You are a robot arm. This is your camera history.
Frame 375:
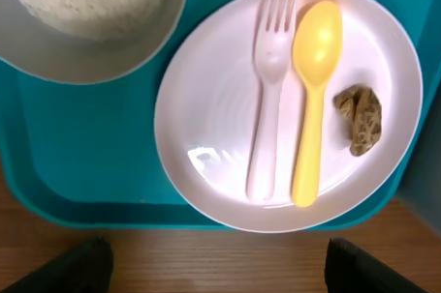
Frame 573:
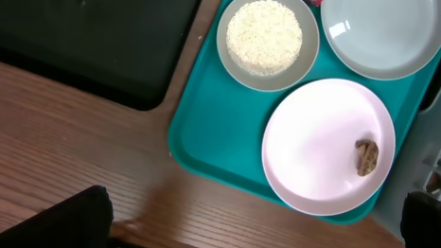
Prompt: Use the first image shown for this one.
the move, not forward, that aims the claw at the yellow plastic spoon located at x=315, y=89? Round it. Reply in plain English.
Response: Needs 0.07 metres right and 0.01 metres up to point at the yellow plastic spoon located at x=315, y=89.

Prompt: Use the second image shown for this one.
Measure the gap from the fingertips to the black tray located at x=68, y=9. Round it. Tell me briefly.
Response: Around 0.38 metres to the black tray located at x=68, y=9.

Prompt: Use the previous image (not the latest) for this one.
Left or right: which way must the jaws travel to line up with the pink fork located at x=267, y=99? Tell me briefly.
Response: My answer: right.

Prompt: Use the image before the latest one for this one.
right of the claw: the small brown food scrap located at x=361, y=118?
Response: yes

